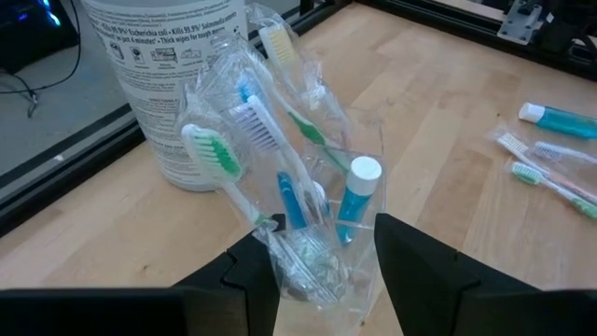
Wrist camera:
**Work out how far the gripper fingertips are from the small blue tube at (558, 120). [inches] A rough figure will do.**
about 17 inches

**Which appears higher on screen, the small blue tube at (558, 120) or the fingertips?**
the small blue tube at (558, 120)

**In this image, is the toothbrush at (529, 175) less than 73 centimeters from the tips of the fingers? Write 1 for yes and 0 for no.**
1

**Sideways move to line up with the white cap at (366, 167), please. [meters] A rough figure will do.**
0.04 meters to the right

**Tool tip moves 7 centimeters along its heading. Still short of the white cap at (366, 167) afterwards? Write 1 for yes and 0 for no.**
1

